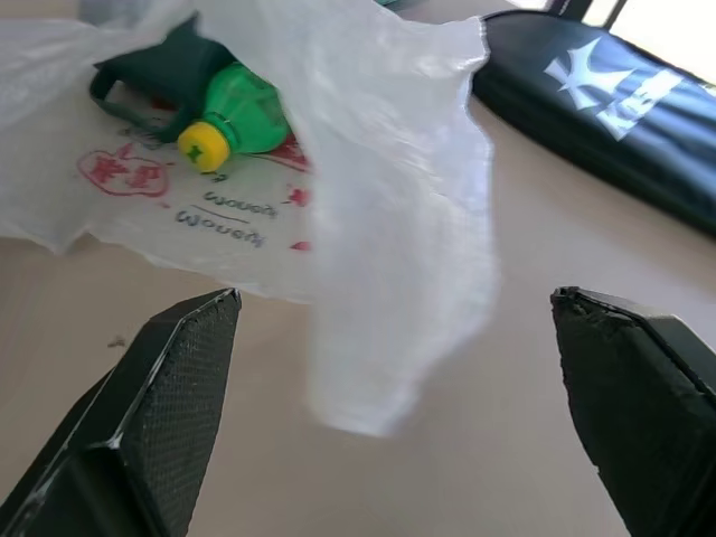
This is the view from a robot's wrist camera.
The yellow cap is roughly 2.8 cm across.
